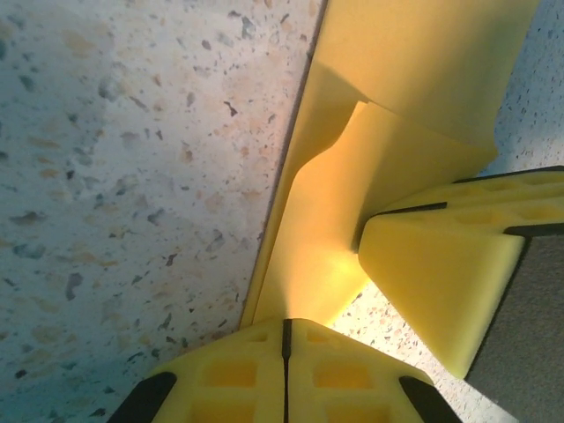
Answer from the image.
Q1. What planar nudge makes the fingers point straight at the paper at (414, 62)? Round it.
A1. right 1 in; up 3 in

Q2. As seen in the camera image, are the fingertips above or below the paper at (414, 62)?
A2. below

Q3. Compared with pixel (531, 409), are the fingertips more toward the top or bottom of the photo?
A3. top

